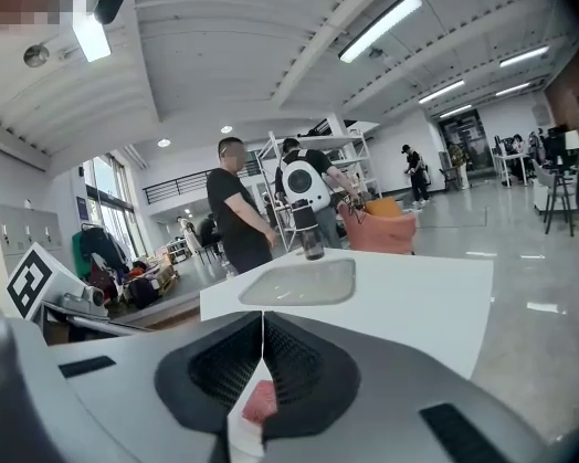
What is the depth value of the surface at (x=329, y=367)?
0.06 m.

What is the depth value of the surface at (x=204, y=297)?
0.60 m.

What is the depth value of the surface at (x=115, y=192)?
3.55 m.

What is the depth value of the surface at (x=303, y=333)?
0.08 m.

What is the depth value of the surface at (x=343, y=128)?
3.33 m.

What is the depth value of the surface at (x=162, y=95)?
1.39 m.

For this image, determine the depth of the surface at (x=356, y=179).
2.76 m.

